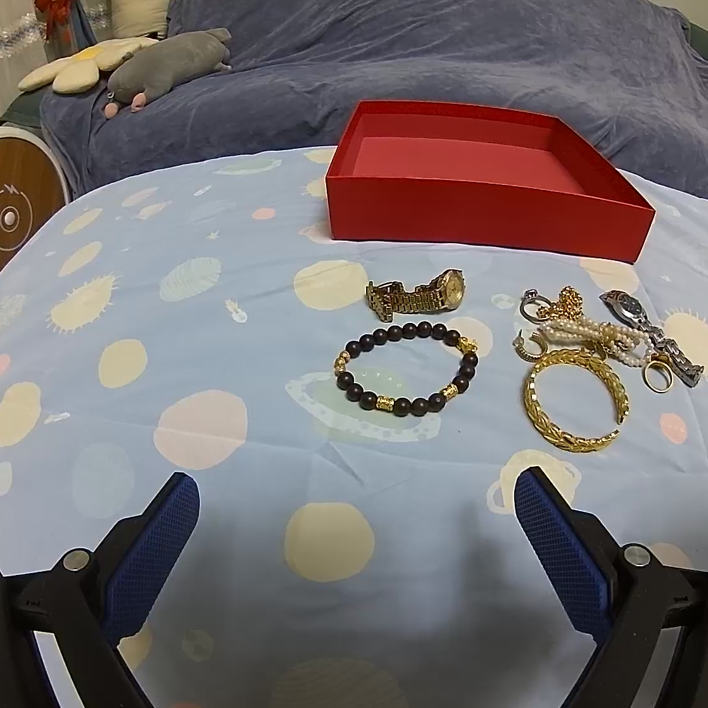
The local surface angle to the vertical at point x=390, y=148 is 88°.
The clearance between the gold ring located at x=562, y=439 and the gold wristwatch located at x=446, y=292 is 6 cm.
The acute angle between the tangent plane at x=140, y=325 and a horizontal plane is 0°.
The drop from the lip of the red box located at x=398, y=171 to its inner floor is 5 cm.
